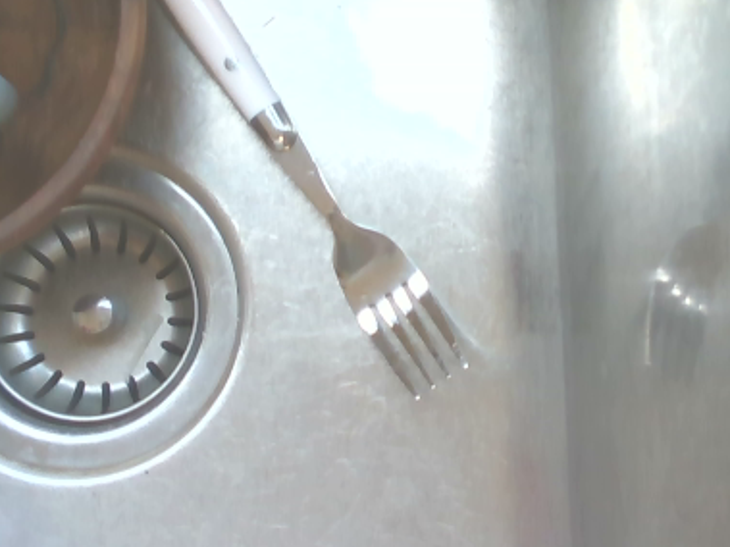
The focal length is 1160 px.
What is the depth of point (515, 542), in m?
0.400
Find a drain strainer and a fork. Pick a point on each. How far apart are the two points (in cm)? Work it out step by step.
Drain strainer: at (87, 311), depth ≈ 41.7 cm
Fork: at (391, 299), depth ≈ 40.5 cm
Gap in the image plane ≈ 10.8 cm
Depth gap = 41.7 - 40.5 = 1.2 cm
Straight-line distance = √(gap in the image plane² + depth gap²) = √(10.8² + 1.2²) = 10.9 cm
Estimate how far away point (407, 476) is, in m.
0.404
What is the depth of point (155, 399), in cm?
41.0
